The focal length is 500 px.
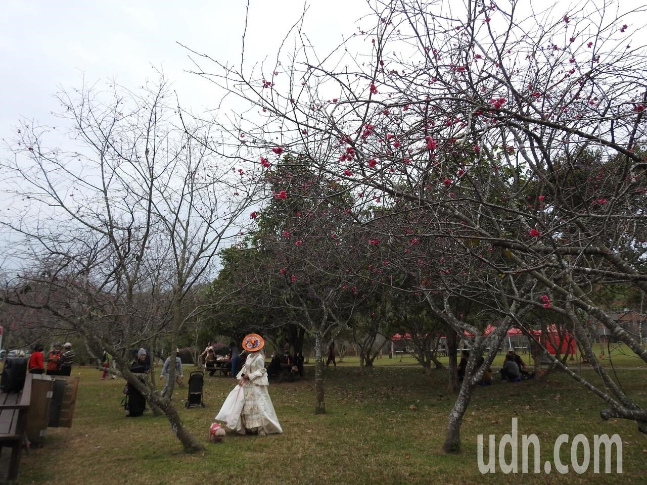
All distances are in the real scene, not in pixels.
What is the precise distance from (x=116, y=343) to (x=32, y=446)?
189 cm

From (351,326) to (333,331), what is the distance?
4.31 ft

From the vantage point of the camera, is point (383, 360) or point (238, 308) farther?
point (383, 360)

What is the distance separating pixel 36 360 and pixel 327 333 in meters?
6.62

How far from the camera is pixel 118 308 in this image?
311 inches

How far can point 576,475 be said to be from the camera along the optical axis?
559 cm

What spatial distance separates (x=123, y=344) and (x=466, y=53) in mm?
6513

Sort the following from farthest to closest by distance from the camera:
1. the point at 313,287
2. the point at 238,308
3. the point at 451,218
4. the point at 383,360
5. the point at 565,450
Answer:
the point at 383,360, the point at 238,308, the point at 313,287, the point at 565,450, the point at 451,218

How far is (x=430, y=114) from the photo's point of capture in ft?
13.2

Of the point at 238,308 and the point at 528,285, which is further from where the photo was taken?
the point at 238,308

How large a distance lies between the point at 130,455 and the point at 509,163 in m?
6.13

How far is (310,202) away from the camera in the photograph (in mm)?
5391

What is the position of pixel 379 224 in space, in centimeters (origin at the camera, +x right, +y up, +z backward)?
(73, 23, -650)

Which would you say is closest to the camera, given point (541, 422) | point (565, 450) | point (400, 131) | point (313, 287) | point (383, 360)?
point (400, 131)

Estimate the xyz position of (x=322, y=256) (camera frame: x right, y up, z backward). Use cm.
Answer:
(-2, -29, -1004)

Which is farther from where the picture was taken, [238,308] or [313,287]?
[238,308]

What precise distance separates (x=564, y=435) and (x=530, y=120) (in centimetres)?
604

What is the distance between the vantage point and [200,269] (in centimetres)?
941

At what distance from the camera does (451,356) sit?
547 inches

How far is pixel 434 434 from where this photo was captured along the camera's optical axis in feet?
26.5

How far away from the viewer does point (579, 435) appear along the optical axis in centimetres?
759

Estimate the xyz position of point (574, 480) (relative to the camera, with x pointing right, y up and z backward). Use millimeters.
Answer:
(2718, -2582, -5418)

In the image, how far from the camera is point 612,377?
50.1ft
